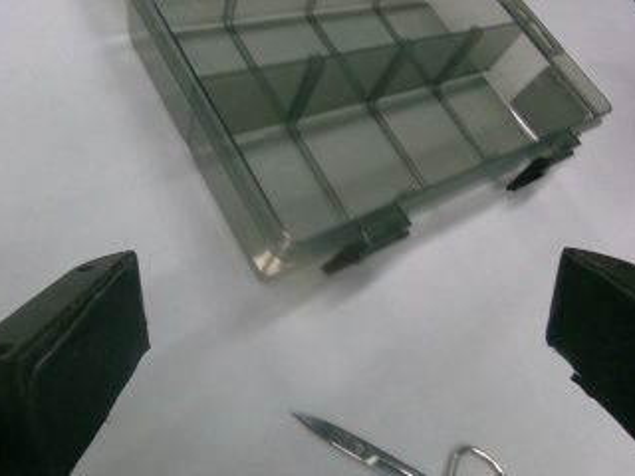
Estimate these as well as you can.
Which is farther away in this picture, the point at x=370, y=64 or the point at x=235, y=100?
The more distant is the point at x=370, y=64.

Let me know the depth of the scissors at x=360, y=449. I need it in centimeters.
14.8 cm or so.

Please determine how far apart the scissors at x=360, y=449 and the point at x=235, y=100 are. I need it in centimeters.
Around 13.2 cm, point to point.

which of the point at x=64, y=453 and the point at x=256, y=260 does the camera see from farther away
The point at x=256, y=260 is further away.

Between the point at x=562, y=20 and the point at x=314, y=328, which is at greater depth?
The point at x=562, y=20.

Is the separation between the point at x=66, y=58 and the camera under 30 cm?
yes

